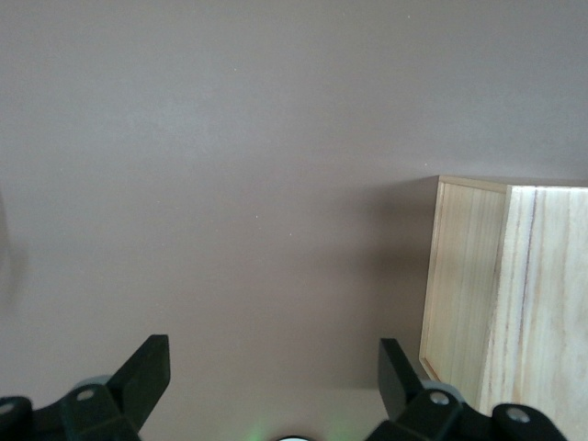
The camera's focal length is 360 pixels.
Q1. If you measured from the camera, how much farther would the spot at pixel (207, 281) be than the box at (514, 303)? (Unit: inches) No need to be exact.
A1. 9 inches

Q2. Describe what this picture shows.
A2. Two dark gripper fingers reach in from the bottom edge, with a pale wooden box-like object at the right against a plain grey surface.

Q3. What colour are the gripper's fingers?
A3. The gripper's fingers are black.

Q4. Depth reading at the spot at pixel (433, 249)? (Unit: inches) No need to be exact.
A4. 25 inches

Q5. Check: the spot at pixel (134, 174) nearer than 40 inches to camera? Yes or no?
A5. Yes

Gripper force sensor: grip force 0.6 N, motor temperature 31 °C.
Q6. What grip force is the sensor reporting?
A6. 0.6 N

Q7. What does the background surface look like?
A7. It is a plain, smooth, pale grey surface with some soft shadows.

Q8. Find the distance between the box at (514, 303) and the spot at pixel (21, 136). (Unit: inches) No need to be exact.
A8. 31 inches

